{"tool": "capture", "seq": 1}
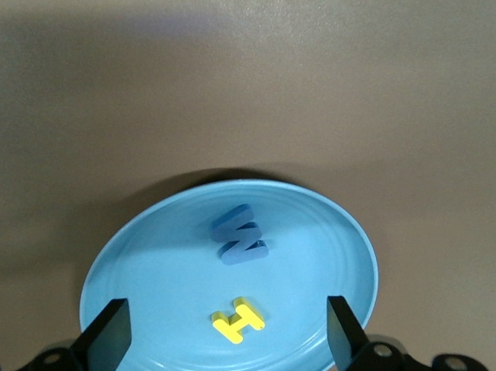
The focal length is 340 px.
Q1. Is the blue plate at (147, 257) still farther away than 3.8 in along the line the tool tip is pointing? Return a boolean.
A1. False

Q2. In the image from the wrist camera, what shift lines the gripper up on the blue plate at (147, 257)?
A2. Left 2.2 in, up 0.2 in.

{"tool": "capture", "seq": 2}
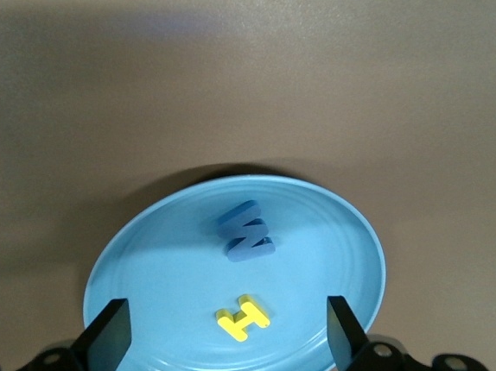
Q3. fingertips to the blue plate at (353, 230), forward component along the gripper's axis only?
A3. 2.2 in.

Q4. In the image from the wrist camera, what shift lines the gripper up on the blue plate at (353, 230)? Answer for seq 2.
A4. Right 3.1 in, up 0.8 in.

